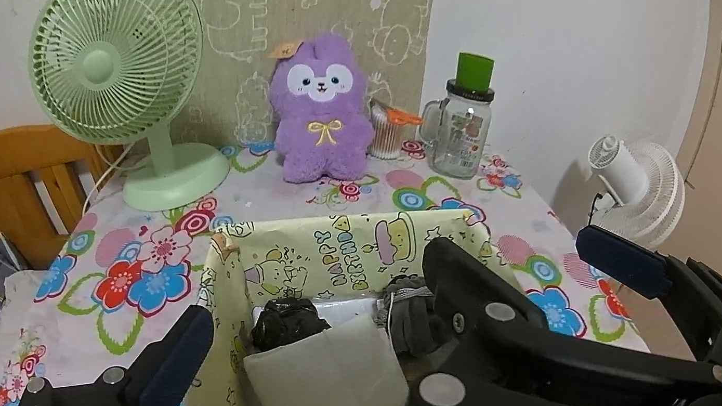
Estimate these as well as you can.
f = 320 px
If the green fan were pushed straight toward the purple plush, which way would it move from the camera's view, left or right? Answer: Right.
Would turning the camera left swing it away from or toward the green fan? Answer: Toward.
